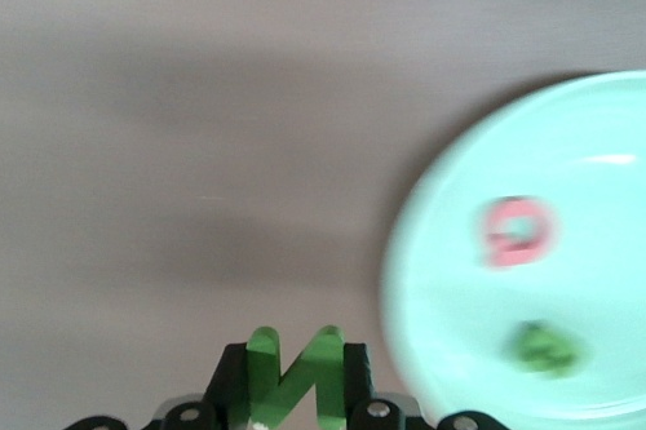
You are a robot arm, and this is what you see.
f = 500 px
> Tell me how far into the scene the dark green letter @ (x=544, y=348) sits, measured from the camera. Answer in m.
Around 0.250 metres.
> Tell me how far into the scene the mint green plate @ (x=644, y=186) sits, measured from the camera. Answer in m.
Around 0.231 metres.
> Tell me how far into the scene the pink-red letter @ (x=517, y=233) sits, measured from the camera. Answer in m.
Around 0.238 metres.
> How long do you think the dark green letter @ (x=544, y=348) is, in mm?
About 35 millimetres.
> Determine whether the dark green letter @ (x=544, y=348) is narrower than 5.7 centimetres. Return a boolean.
True
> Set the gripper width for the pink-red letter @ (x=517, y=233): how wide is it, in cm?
Approximately 3.2 centimetres.
